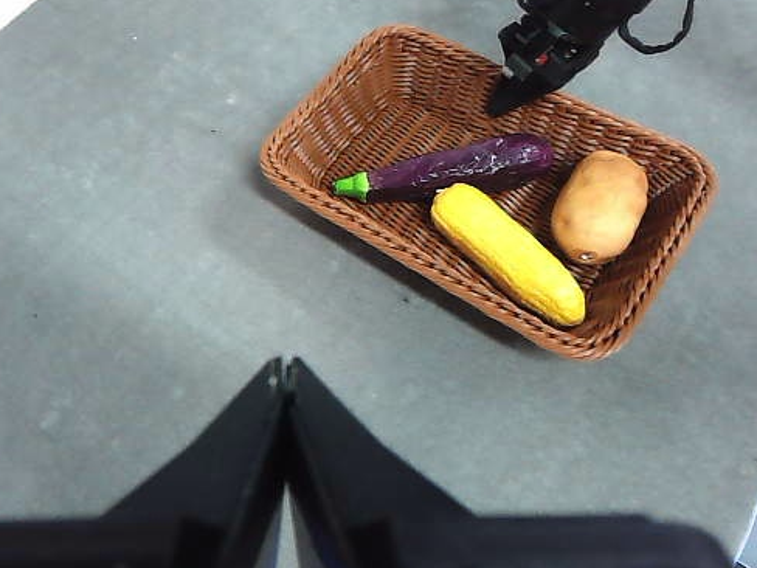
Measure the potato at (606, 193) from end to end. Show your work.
Real size ~ 8.8 cm
Edges: (574, 259), (626, 155)
Size in pixels = sqrt((626 - 574)**2 + (259 - 155)**2) = 116 px
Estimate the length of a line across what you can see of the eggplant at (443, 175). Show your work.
Real size ~ 15.8 cm
Edges: (348, 197), (551, 151)
Size in pixels = sqrt((551 - 348)**2 + (197 - 151)**2) = 208 px
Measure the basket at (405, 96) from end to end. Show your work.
Real size ~ 28.4 cm
Edges: (328, 77), (664, 276)
Size in pixels = sqrt((664 - 328)**2 + (276 - 77)**2) = 391 px
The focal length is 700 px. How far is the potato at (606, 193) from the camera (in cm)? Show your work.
Distance from the camera = focal length * real size / size in pixels = 700 * 8.8 / 116 = 53.1 cm
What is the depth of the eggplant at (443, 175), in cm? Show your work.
Distance from the camera = focal length * real size / size in pixels = 700 * 15.8 / 208 = 53.2 cm
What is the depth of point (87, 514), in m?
0.48
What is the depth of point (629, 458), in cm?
46.6
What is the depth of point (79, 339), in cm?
55.8
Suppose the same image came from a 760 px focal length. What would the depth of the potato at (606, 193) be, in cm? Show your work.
Distance from the camera = focal length * real size / size in pixels = 760 * 8.8 / 116 = 57.7 cm
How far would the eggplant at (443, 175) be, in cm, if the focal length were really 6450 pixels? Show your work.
Distance from the camera = focal length * real size / size in pixels = 6450 * 15.8 / 208 = 490.0 cm
